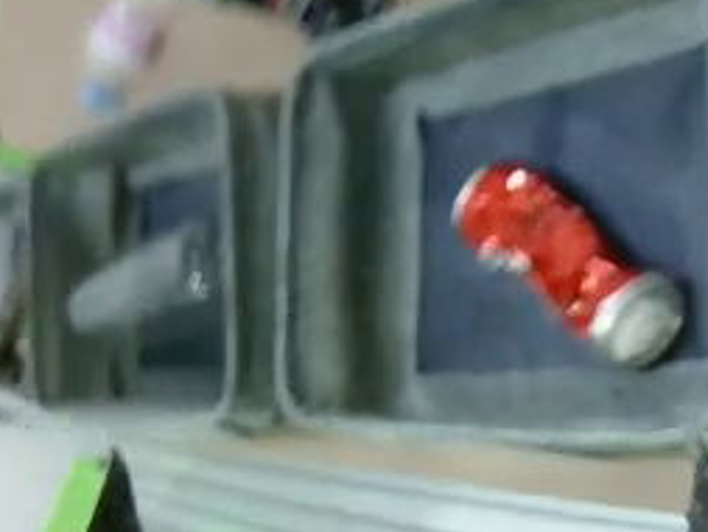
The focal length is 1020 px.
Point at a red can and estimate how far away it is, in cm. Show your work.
Position in the image: (524, 228)
Edge pixels: (542, 295), (598, 229)
Apparent size = √((598 - 542)² + (295 - 229)²) = 87 px
Real size ≈ 4.3 cm
Distance = focal length × real size / apparent size = 1020 × 4.3 / 87 = 50.4 cm
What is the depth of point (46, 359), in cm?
79.9
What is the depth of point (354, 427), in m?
0.526
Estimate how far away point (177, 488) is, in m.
1.038
